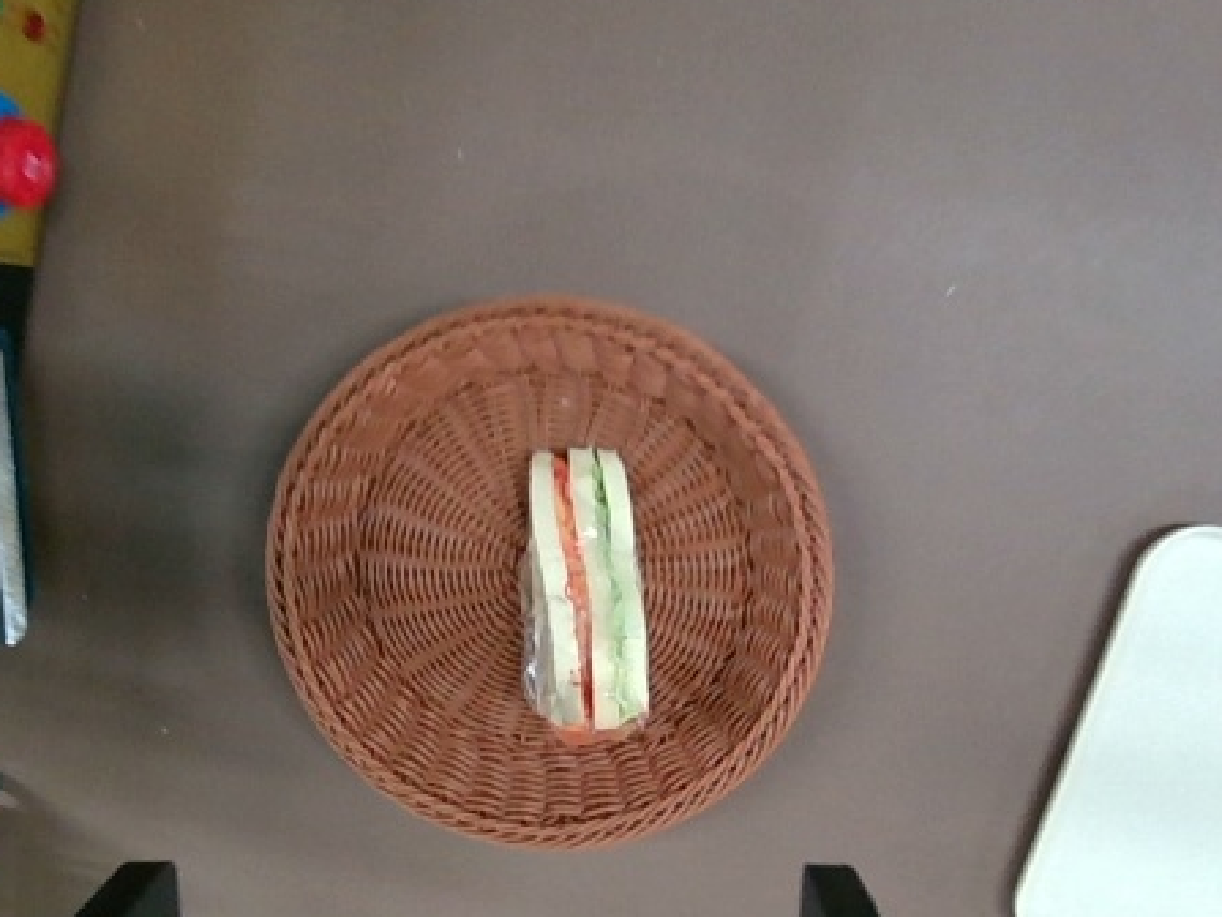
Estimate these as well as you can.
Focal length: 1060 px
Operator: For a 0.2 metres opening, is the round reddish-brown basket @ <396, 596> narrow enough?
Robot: No.
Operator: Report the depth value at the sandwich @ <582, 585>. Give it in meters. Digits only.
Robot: 0.510
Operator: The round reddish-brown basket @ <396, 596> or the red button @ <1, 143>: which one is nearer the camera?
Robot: red button
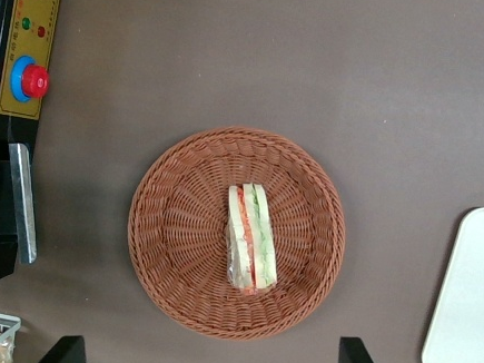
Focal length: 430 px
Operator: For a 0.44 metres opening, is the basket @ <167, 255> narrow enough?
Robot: Yes.
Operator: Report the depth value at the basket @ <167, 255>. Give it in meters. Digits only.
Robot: 0.632
